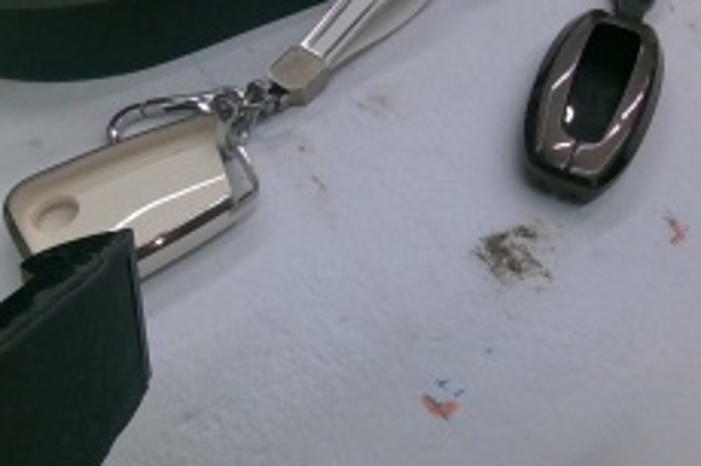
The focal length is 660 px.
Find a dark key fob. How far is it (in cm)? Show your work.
Location: (592, 95)
Edge pixels: (551, 54), (660, 91)
Size in pixels = √((660 − 551)² + (91 − 54)²) = 115 px
Actual size ≈ 3.9 cm
Depth = focal length × actual size ÷ size in pixels = 660 × 3.9 ÷ 115 = 22.4 cm
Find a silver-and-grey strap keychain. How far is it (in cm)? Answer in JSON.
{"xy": [169, 184], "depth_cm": 18.7}
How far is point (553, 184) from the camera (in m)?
0.21
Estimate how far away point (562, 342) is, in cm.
18.4
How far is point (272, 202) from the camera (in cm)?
20.3
